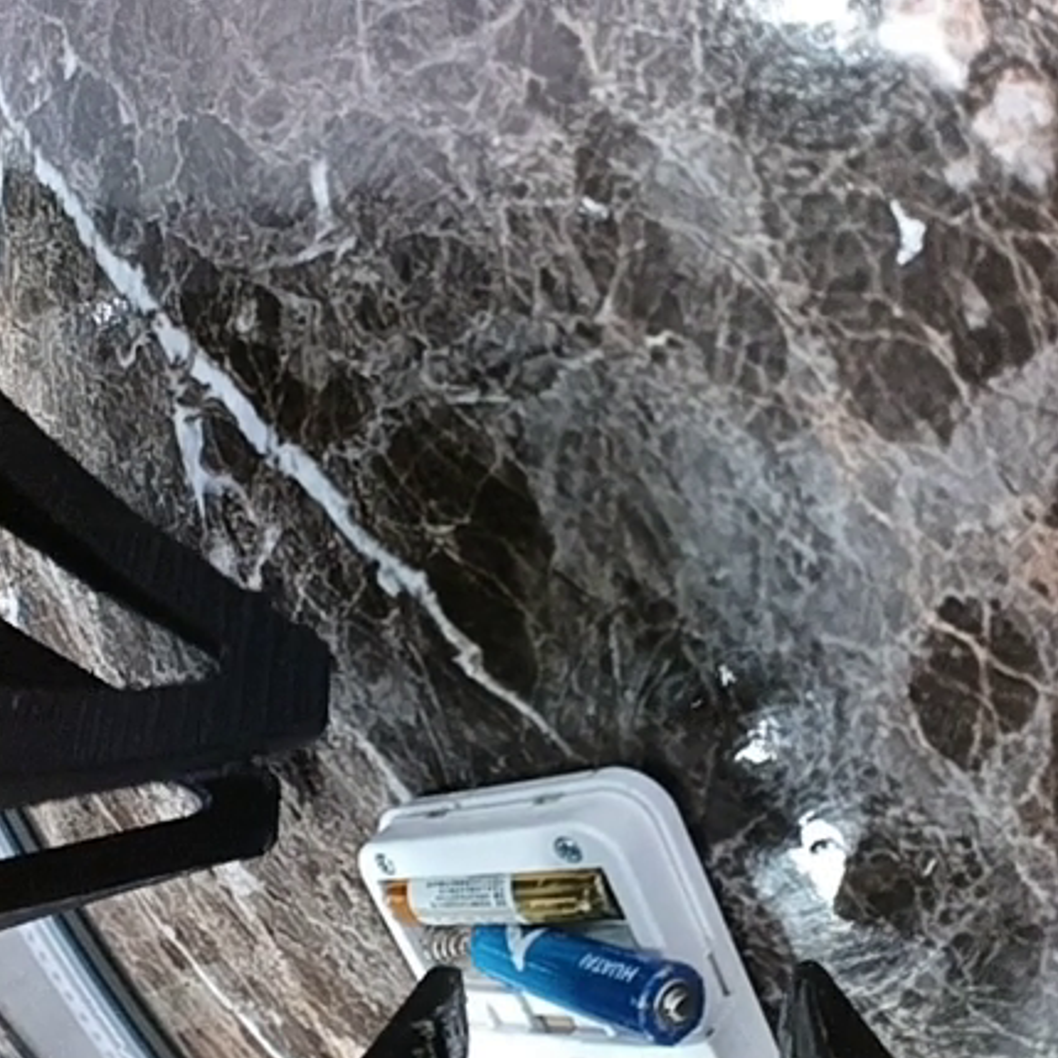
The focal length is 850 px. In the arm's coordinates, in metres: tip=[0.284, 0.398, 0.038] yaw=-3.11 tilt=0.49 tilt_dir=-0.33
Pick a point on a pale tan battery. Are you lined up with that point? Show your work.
Pale tan battery: at (499, 898)
Spot straight below the gripper: (632, 991)
Offset right in the picture ≈ -0.023 m
Offset up in the picture ≈ 0.003 m
Picture right, in the arm's axes = (cos(yaw), sin(yaw)) = (cos(-3.11), sin(-3.11)) = (-1.000, -0.032)
Picture up, in the arm's axes = (-sin(yaw), cos(yaw)) = (0.032, -1.000)
Move = offset right * picture right + offset up * picture up = -0.023 * (-1.000, -0.032) + 0.003 * (0.032, -1.000) = (0.023, -0.002) m
Target = tip + move = (0.284, 0.398) + (0.023, -0.002) = (0.307, 0.396) m
Distance to move = sqrt(0.023^2 + (-0.002)^2) = 0.023 m
Lined up (within 0.02 m)? 0.023 >= 0.02, so no
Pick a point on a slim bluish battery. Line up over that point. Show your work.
Slim bluish battery: at (639, 992)
Spot straight below the gripper: (632, 991)
Offset right in the picture ≈ 0.001 m
Offset up in the picture ≈ 0.001 m
Picture right, in the arm's axes = (cos(yaw), sin(yaw)) = (cos(-3.11), sin(-3.11)) = (-1.000, -0.032)
Picture up, in the arm's axes = (-sin(yaw), cos(yaw)) = (0.032, -1.000)
Move = offset right * picture right + offset up * picture up = 0.001 * (-1.000, -0.032) + 0.001 * (0.032, -1.000) = (-0.001, -0.001) m
Target = tip + move = (0.284, 0.398) + (-0.001, -0.001) = (0.283, 0.397) m
Distance to move = sqrt((-0.001)^2 + (-0.001)^2) = 0.001 m
Lined up already (within 0.02 m)? 0.001 < 0.02, so yes
